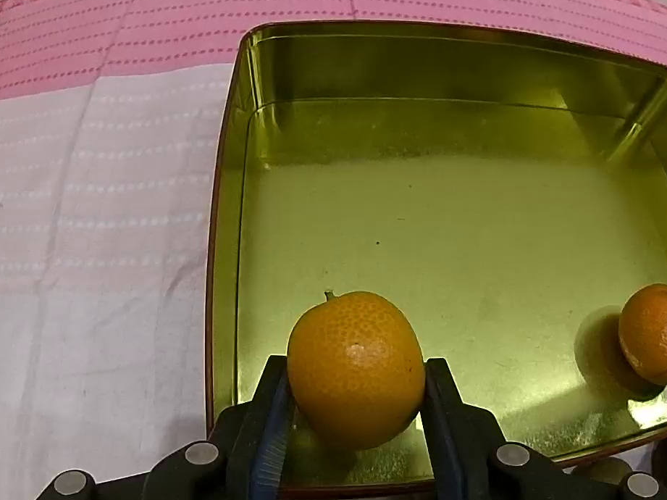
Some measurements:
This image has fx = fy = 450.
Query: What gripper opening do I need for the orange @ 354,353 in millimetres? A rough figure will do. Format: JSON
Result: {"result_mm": 34}
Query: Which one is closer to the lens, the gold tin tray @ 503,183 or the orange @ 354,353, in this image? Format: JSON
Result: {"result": "orange"}
